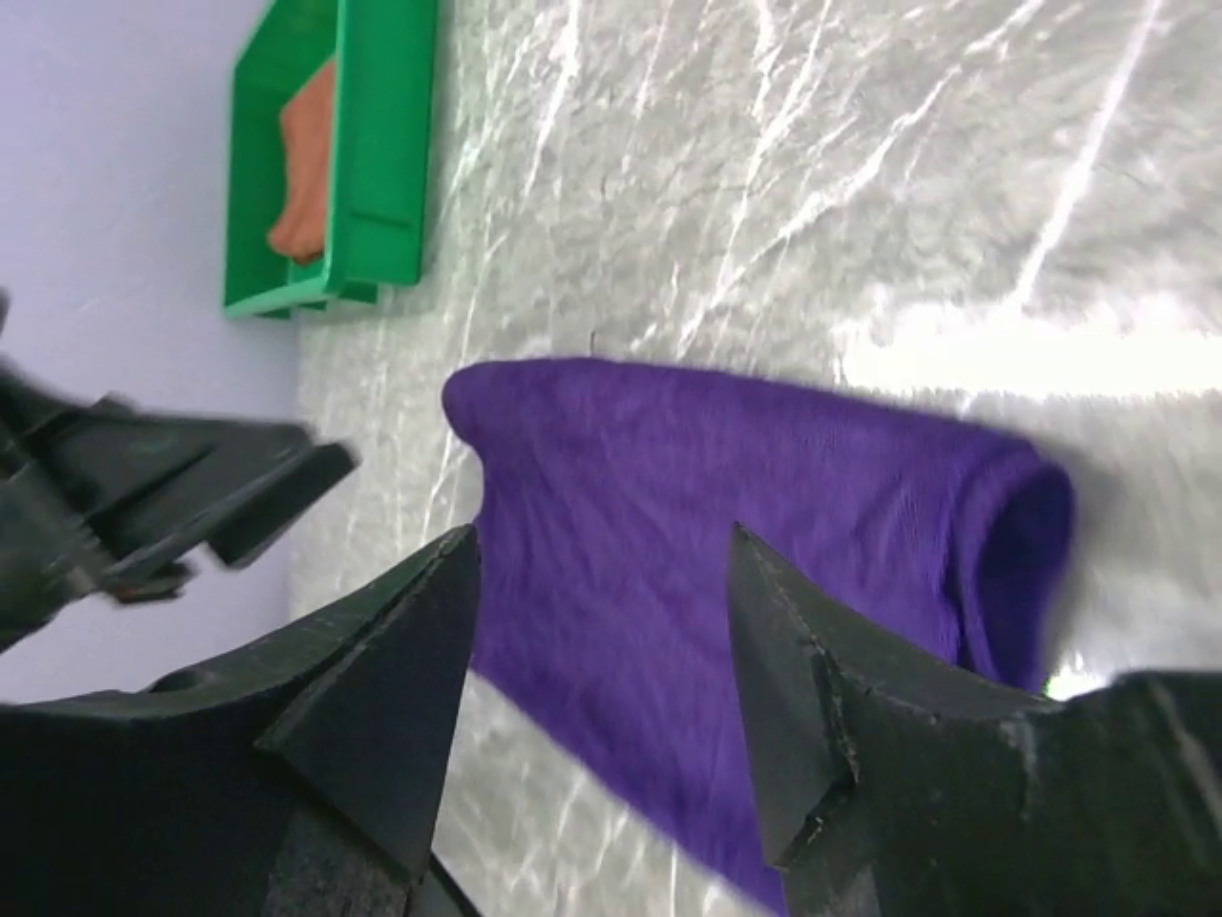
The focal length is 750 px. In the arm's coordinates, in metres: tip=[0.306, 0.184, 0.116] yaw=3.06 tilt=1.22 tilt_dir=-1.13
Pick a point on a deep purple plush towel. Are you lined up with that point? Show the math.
Deep purple plush towel: at (621, 467)
Spot straight below the gripper: (856, 540)
Offset right in the picture ≈ -0.107 m
Offset up in the picture ≈ 0.024 m
Picture right, in the arm's axes = (cos(yaw), sin(yaw)) = (cos(3.06), sin(3.06)) = (-0.997, 0.082)
Picture up, in the arm's axes = (-sin(yaw), cos(yaw)) = (-0.082, -0.997)
Move = offset right × picture right + offset up × picture up = -0.107 × (-0.997, 0.082) + 0.024 × (-0.082, -0.997) = (0.105, -0.033) m
New position = tip + move = (0.306, 0.184) + (0.105, -0.033) = (0.411, 0.151) m
Distance to move = √(0.105² + (-0.033)²) = 0.110 m
Lined up (within 0.02 m)? 0.110 ≥ 0.02, so no
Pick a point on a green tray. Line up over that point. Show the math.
Green tray: at (379, 39)
Spot straight below the gripper: (856, 540)
Offset right in the picture ≈ -0.308 m
Offset up in the picture ≈ 0.290 m
Picture right, in the arm's axes = (cos(yaw), sin(yaw)) = (cos(3.06), sin(3.06)) = (-0.997, 0.082)
Picture up, in the arm's axes = (-sin(yaw), cos(yaw)) = (-0.082, -0.997)
Move = offset right × picture right + offset up × picture up = -0.308 × (-0.997, 0.082) + 0.290 × (-0.082, -0.997) = (0.283, -0.314) m
New position = tip + move = (0.306, 0.184) + (0.283, -0.314) = (0.589, -0.130) m
Distance to move = √(0.283² + (-0.314)²) = 0.423 m
Lined up already (within 0.02 m)? 0.423 ≥ 0.02, so no
